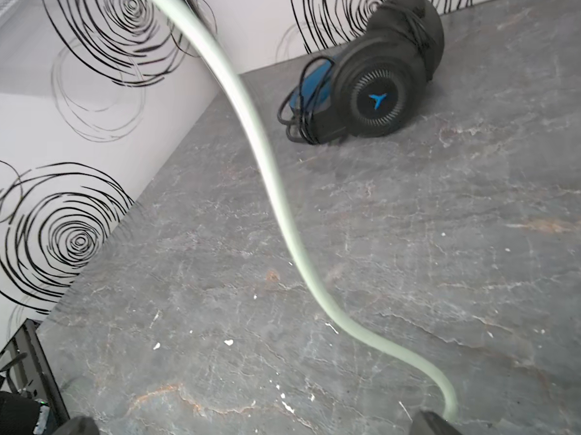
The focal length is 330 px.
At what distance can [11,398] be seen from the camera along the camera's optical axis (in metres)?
0.361

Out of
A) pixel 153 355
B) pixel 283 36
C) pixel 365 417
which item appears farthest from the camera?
pixel 283 36

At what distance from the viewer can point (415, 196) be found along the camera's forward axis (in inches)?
13.30

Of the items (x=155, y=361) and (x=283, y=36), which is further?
(x=283, y=36)

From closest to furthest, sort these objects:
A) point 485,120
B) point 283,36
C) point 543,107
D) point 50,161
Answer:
point 543,107
point 485,120
point 50,161
point 283,36

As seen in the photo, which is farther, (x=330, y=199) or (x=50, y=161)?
(x=50, y=161)

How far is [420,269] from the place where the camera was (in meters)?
0.287

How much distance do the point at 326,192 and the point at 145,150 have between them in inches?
21.80

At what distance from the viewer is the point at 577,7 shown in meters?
0.391

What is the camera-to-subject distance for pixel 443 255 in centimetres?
28.7

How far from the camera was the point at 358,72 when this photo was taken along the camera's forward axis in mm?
360

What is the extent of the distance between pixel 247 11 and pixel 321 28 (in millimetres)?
184

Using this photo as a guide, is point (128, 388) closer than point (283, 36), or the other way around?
point (128, 388)

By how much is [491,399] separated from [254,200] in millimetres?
340

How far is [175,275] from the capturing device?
454mm

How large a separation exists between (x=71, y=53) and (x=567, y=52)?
2.584 ft

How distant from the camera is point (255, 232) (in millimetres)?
424

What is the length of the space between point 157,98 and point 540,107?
0.734 meters

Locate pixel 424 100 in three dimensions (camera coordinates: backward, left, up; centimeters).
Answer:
(-41.8, -15.5, 12.7)

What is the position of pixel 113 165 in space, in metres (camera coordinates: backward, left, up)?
(-0.720, 0.413, 0.113)

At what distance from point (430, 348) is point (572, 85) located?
26.2 cm

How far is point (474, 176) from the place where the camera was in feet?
1.052

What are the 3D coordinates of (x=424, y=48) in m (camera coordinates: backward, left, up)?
(-0.372, -0.137, 0.163)
